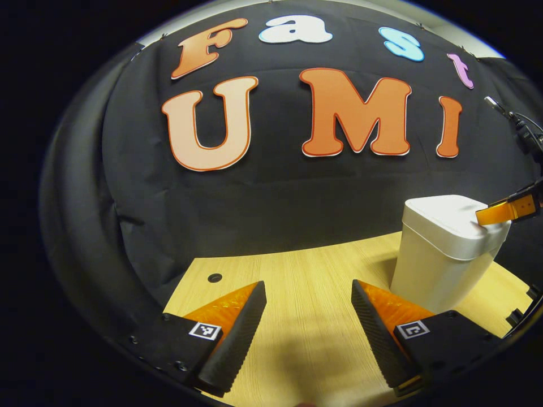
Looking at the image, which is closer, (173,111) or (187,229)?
(173,111)

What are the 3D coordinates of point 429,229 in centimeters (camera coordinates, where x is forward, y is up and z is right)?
(22.5, -5.2, 27.3)

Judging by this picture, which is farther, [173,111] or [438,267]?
[173,111]

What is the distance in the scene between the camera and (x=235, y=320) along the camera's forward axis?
82 mm

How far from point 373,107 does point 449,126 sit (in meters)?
0.390

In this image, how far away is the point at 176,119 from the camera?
0.410 meters

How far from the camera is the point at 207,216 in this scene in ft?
1.810

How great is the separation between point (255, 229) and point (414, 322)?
551mm

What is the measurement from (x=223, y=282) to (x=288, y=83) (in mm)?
702

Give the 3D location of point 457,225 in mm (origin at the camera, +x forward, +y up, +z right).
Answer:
(171, -40, 290)

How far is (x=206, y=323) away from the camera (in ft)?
0.250

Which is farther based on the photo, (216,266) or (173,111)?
(216,266)

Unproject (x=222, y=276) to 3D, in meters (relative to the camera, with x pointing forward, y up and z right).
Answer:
(0.571, -0.281, -0.183)

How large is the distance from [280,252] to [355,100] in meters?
0.625

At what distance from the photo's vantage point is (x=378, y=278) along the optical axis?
0.453m

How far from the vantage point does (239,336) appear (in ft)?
0.233

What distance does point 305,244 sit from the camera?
2.065 ft

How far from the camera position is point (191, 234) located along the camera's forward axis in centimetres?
58.0

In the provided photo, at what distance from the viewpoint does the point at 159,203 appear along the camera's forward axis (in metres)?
0.513

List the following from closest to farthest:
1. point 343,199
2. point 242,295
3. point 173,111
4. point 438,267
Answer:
point 242,295, point 438,267, point 173,111, point 343,199

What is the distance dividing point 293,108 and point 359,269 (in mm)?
597

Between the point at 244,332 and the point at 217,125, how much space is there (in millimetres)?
490

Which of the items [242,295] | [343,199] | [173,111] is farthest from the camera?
[343,199]
